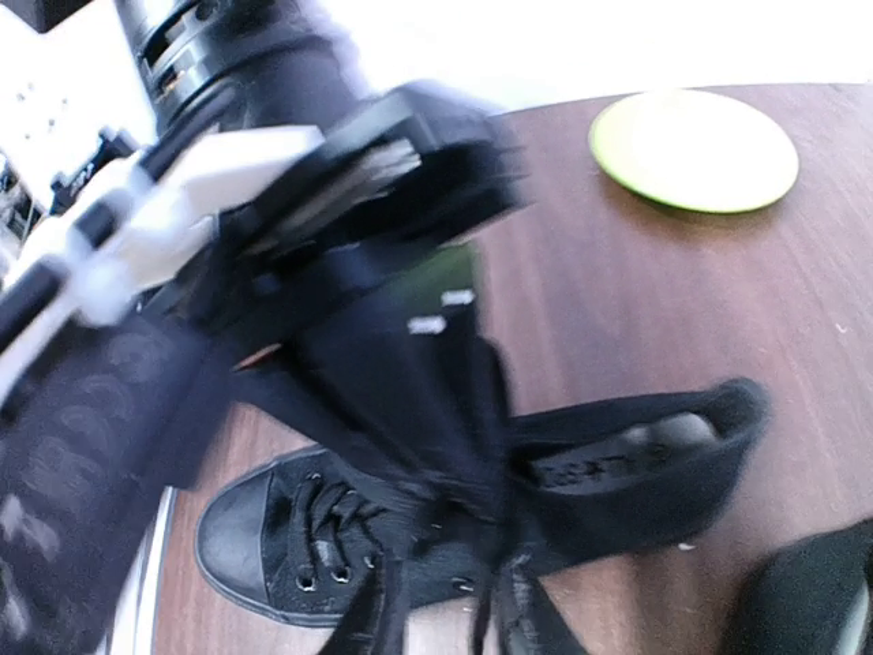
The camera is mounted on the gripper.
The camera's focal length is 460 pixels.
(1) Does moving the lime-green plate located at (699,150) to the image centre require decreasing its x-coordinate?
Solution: yes
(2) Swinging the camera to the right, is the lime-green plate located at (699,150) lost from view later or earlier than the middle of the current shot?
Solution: later
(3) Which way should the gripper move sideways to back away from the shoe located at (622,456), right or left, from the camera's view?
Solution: left
